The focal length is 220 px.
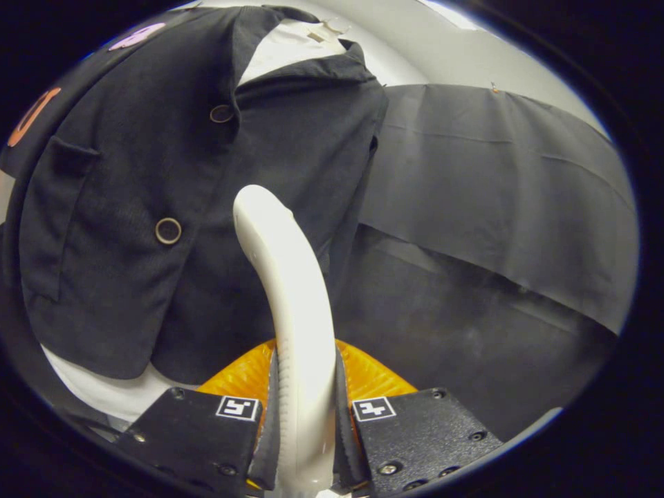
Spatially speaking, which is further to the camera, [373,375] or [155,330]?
[155,330]

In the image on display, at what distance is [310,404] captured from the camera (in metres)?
0.08

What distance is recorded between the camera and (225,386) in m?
0.07

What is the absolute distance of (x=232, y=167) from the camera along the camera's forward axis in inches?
6.13

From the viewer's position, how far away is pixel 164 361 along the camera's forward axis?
0.15 m

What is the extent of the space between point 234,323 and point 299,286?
11.7cm

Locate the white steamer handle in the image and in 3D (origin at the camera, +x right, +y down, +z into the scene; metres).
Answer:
(292, 290), at (-0.020, 0.025, 0.114)

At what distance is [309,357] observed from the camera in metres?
0.10

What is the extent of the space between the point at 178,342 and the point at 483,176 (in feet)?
1.90

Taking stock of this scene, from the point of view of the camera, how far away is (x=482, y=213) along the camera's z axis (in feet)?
1.15

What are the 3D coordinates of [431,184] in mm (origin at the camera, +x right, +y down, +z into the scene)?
(219, -161, 433)

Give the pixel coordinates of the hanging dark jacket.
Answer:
(154, 207)

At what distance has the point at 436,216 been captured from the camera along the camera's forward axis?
16.17 inches

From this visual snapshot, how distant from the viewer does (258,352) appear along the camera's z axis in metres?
0.11

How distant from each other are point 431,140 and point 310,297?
550 mm

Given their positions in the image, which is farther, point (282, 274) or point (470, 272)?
point (470, 272)

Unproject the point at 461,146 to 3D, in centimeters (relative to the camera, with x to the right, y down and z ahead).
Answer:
(31.1, -27.5, 40.0)

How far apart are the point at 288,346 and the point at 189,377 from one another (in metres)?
0.17

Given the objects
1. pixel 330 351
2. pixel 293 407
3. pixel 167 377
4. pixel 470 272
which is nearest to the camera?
pixel 293 407
